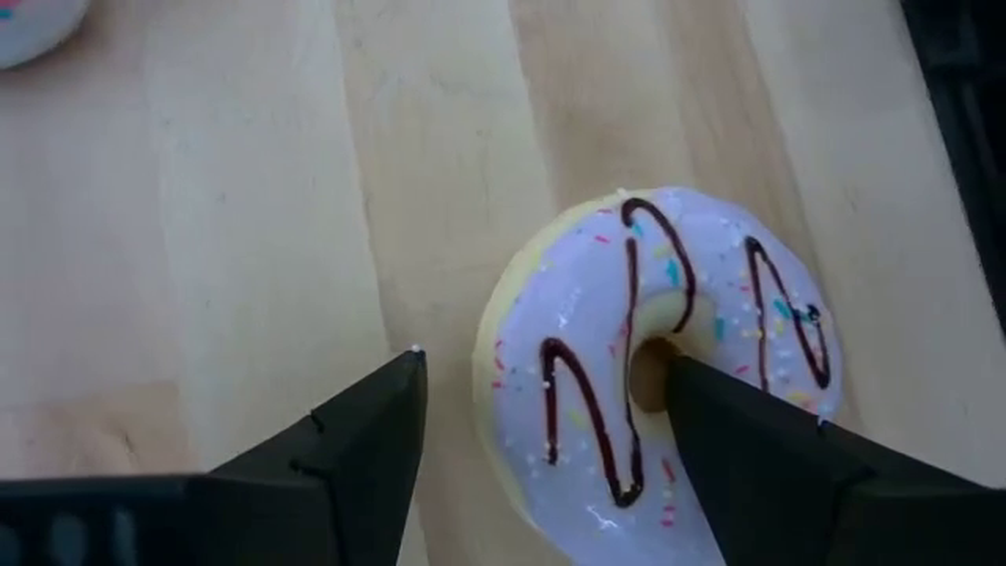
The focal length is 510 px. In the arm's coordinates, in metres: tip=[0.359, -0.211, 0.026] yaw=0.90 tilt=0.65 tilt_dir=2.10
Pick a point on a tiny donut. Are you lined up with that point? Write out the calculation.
Tiny donut: pixel (657, 266)
Spot straight below the gripper: (554, 376)
Error right in the image ≈ 0.013 m
Error up in the image ≈ 0.019 m
Image right, in the arm's axes = (cos(yaw), sin(yaw)) = (cos(0.90), sin(0.90)) = (0.622, 0.783)
Image up, in the arm's axes = (-sin(yaw), cos(yaw)) = (-0.783, 0.622)
Move = error right × image right + error up × image up = 0.013 × (0.622, 0.783) + 0.019 × (-0.783, 0.622) = (-0.007, 0.022) m
Target = tip + move = (0.359, -0.211) + (-0.007, 0.022) = (0.352, -0.189) m
Length of the move = √((-0.007)² + 0.022²) = 0.023 m
Lined up (within 0.02 m)? 0.023 ≥ 0.02, so no
